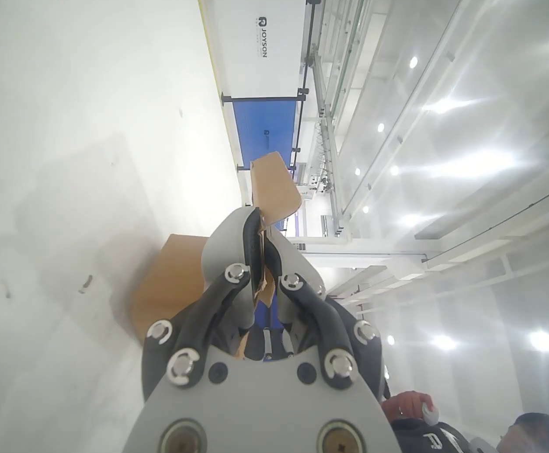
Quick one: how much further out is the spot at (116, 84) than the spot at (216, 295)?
Estimated 0.06 m.

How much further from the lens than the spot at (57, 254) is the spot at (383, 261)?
5.88 m farther.

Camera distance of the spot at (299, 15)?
The depth is 2.19 m.

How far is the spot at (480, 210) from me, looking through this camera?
The spot at (480, 210) sits about 4.42 m away.

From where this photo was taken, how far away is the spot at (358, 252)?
Close to 6.05 m.

